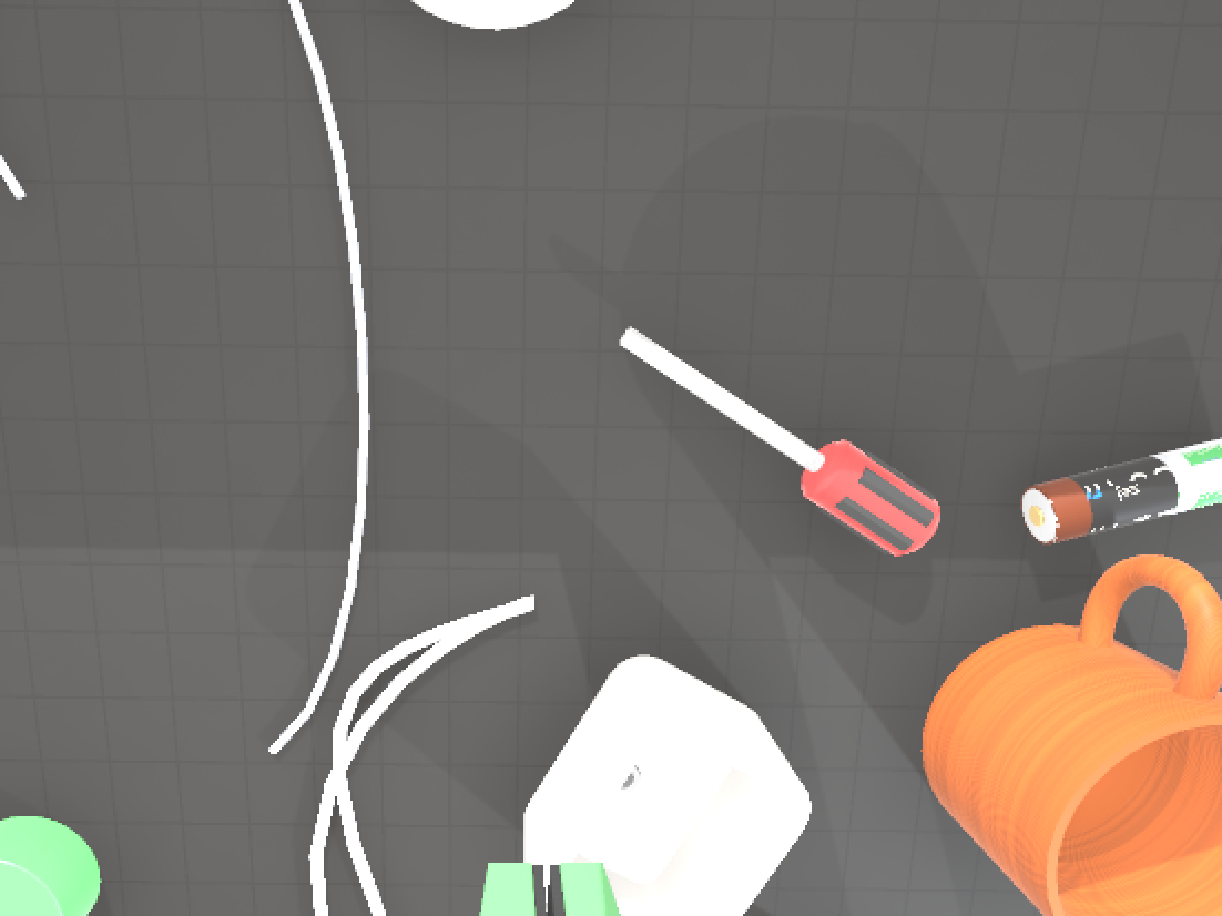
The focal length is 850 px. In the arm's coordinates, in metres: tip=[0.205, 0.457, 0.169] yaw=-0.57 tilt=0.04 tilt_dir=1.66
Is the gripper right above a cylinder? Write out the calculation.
Cylinder: at (12, 899)
Going straight down, the gripper lands at: (529, 623)
Gap right in the image ≈ -0.186 m
Gap up in the image ≈ -0.097 m
Image right, in the arm's axes = (cos(yaw), sin(yaw)) = (cos(-0.57), sin(-0.57)) = (0.842, -0.540)
Image up, in the arm's axes = (-sin(yaw), cos(yaw)) = (0.540, 0.842)
Move = gap right × image right + gap up × image up = -0.186 × (0.842, -0.540) + (-0.097) × (0.540, 0.842) = (-0.209, 0.019) m
Target = tip + move = (0.205, 0.457) + (-0.209, 0.019) = (-0.004, 0.476) m
Distance to move = √((-0.209)² + 0.019²) = 0.210 m
Lined up (within 0.02 m)? 0.210 ≥ 0.02, so no
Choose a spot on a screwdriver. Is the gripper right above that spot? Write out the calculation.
Screwdriver: at (828, 469)
Going straight down, the gripper lands at: (529, 623)
Gap right in the image ≈ 0.097 m
Gap up in the image ≈ 0.062 m
Image right, in the arm's axes = (cos(yaw), sin(yaw)) = (cos(-0.57), sin(-0.57)) = (0.842, -0.540)
Image up, in the arm's axes = (-sin(yaw), cos(yaw)) = (0.540, 0.842)
Move = gap right × image right + gap up × image up = 0.097 × (0.842, -0.540) + 0.062 × (0.540, 0.842) = (0.115, 0.000) m
Target = tip + move = (0.205, 0.457) + (0.115, 0.000) = (0.320, 0.457) m
Distance to move = √(0.115² + 0.000²) = 0.115 m
Lined up (within 0.02 m)? 0.115 ≥ 0.02, so no
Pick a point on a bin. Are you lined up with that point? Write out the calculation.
Bin: at (675, 812)
Going straight down, the gripper lands at: (529, 623)
Gap right in the image ≈ 0.057 m
Gap up in the image ≈ -0.075 m
Image right, in the arm's axes = (cos(yaw), sin(yaw)) = (cos(-0.57), sin(-0.57)) = (0.842, -0.540)
Image up, in the arm's axes = (-sin(yaw), cos(yaw)) = (0.540, 0.842)
Move = gap right × image right + gap up × image up = 0.057 × (0.842, -0.540) + (-0.075) × (0.540, 0.842) = (0.007, -0.094) m
Target = tip + move = (0.205, 0.457) + (0.007, -0.094) = (0.212, 0.363) m
Distance to move = √(0.007² + (-0.094)²) = 0.094 m
Lined up (within 0.02 m)? 0.094 ≥ 0.02, so no
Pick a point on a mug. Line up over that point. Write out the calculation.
Mug: at (1061, 737)
Going straight down, the gripper lands at: (529, 623)
Gap right in the image ≈ 0.161 m
Gap up in the image ≈ -0.014 m
Image right, in the arm's axes = (cos(yaw), sin(yaw)) = (cos(-0.57), sin(-0.57)) = (0.842, -0.540)
Image up, in the arm's axes = (-sin(yaw), cos(yaw)) = (0.540, 0.842)
Move = gap right × image right + gap up × image up = 0.161 × (0.842, -0.540) + (-0.014) × (0.540, 0.842) = (0.128, -0.099) m
Target = tip + move = (0.205, 0.457) + (0.128, -0.099) = (0.333, 0.358) m
Distance to move = √(0.128² + (-0.099)²) = 0.162 m
Already lined up (within 0.02 m)? 0.162 ≥ 0.02, so no
